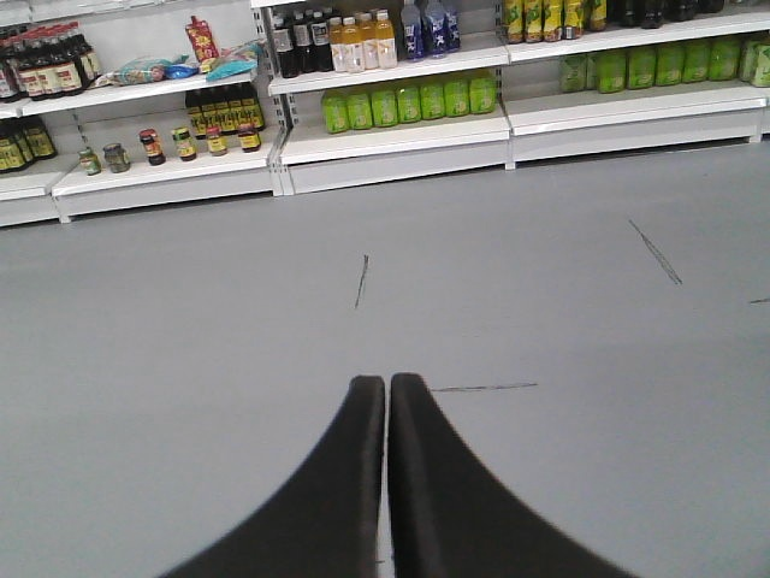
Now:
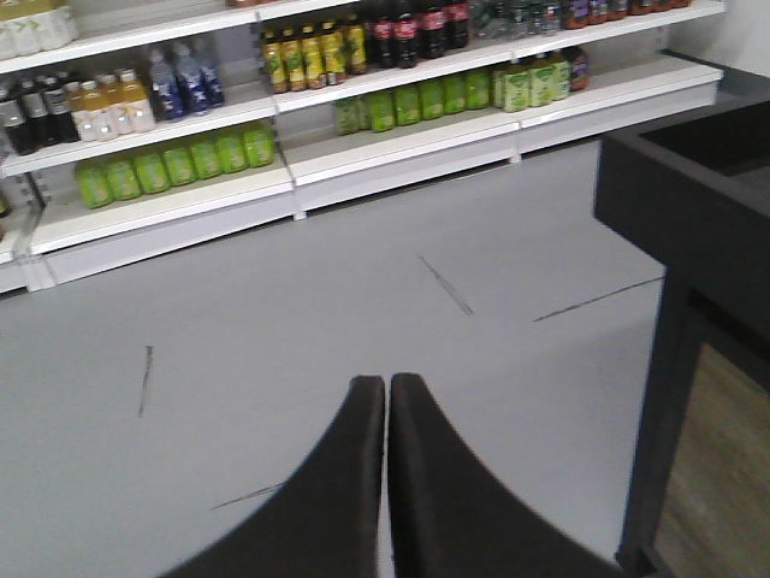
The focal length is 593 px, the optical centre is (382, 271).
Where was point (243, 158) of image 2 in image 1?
[466, 104]
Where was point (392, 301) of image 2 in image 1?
[594, 255]
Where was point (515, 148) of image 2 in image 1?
[757, 127]
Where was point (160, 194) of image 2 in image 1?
[388, 128]
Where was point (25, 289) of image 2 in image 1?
[271, 193]
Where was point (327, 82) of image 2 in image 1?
[563, 36]
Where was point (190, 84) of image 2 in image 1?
[434, 28]
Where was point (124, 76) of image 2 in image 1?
[379, 15]
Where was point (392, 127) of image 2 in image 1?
[621, 89]
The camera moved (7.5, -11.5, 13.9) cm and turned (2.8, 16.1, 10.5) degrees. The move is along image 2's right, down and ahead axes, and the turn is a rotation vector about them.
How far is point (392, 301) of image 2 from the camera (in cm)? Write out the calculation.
Match in image 1: (594, 255)
Lens distortion: small
With the camera's turn undone = (594, 255) rotated by (-2.8, -16.1, -10.5) degrees = (416, 263)
Parallax in y = 263 - 301 = -38 px
Pixels from centre = 263 - 271 = -8 px
Depth = (focal length * move down - pixels from centre * move ahead) / parallax = (593 * (-11.5) - (-8) * 13.9) / (-38) = (-6819.5 - (-111.2)) / (-38) = -6708.3 / (-38) = 176.5 cm
